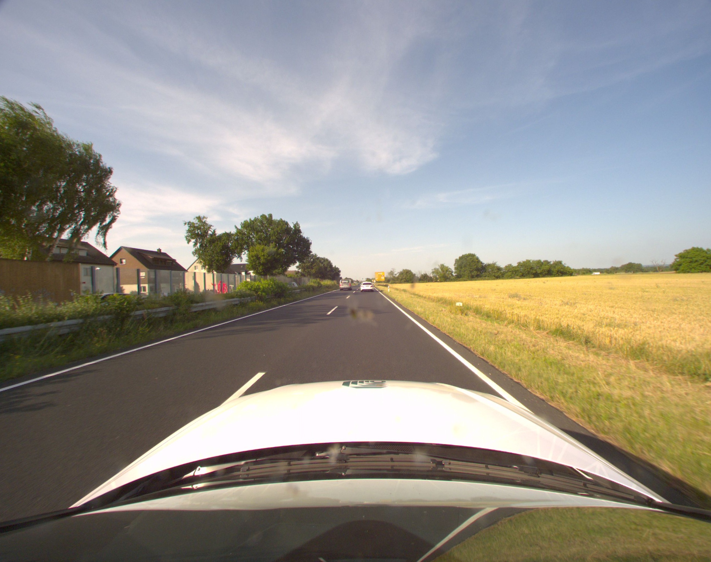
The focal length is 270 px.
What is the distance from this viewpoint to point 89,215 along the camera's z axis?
21.1m

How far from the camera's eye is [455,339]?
690cm

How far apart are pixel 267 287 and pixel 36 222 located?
17.2m

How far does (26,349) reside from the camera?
5320mm

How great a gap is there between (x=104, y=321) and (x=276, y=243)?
6586 centimetres

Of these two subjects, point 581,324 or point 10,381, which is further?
point 581,324

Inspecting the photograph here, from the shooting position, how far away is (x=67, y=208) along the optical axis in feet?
64.3

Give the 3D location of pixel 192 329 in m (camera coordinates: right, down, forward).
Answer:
(-5.81, 1.72, 9.19)

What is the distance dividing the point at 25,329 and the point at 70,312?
1.01 m

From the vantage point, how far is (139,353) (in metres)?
5.99

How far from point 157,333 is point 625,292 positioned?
34.2m

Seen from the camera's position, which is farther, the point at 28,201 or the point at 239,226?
the point at 239,226

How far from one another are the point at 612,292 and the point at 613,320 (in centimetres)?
2006

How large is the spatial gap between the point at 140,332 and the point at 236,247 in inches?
1636

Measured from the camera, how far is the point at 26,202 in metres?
18.3

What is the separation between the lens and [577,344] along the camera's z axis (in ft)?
28.7

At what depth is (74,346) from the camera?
6.12 metres

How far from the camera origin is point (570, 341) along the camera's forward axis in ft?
29.4

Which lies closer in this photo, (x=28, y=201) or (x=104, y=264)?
(x=28, y=201)

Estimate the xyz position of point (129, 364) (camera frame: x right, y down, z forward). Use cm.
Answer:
(-453, 164, 522)

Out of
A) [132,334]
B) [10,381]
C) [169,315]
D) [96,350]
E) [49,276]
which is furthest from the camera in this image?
[49,276]

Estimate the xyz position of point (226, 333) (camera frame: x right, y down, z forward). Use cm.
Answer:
(-416, 165, 827)

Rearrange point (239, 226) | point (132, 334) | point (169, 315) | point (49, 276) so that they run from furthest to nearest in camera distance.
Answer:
point (239, 226) > point (49, 276) > point (169, 315) > point (132, 334)
